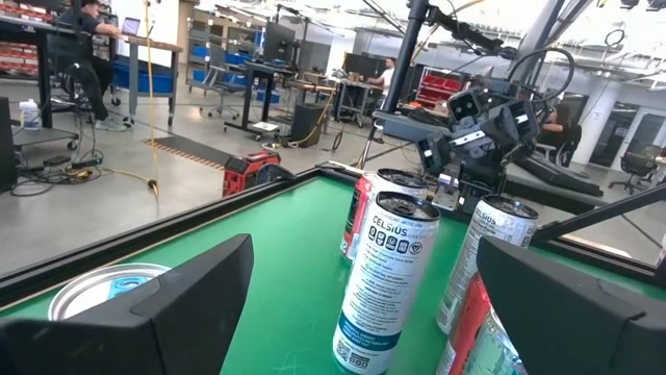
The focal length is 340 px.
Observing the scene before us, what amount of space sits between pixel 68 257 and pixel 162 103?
13.644 ft

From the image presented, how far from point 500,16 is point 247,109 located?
2877 millimetres

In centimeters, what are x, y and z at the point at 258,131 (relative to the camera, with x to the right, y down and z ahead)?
(-81.3, -62.0, 354.1)

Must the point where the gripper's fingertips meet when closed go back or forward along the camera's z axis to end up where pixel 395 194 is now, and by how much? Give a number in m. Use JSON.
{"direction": "forward", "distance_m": 0.161}

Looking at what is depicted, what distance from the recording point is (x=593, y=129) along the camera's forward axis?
3965 mm

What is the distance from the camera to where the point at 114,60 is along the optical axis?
3.362 m

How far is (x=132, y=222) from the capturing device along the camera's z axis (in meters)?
1.750

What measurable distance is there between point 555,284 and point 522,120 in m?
0.490

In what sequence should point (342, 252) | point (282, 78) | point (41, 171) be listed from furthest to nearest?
1. point (282, 78)
2. point (41, 171)
3. point (342, 252)

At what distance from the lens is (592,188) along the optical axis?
1.005m

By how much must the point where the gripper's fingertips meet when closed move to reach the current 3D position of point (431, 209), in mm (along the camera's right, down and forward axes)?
(64, -4, 153)

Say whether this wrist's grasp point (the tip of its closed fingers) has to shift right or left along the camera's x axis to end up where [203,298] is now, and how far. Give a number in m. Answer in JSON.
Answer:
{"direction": "left", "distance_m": 0.039}

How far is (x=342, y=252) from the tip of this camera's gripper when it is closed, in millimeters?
370

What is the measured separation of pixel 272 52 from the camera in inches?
153.10

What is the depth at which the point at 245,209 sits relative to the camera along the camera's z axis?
551 millimetres

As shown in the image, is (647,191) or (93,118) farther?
(93,118)

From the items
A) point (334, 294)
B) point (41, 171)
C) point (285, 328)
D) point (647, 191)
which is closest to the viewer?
point (285, 328)

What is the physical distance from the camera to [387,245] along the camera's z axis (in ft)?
0.813

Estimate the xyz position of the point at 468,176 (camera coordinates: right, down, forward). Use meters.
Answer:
(0.283, -0.030, 0.715)

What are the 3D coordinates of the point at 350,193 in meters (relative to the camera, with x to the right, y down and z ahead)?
(0.031, 0.005, 0.729)

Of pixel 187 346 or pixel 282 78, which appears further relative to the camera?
pixel 282 78

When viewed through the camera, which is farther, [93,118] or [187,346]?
[93,118]

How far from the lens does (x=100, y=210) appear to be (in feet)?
5.897

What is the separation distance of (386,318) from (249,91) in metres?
3.634

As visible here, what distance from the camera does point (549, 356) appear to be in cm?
7.7

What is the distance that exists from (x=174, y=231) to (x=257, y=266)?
0.407 ft

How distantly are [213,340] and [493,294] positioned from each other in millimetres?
78
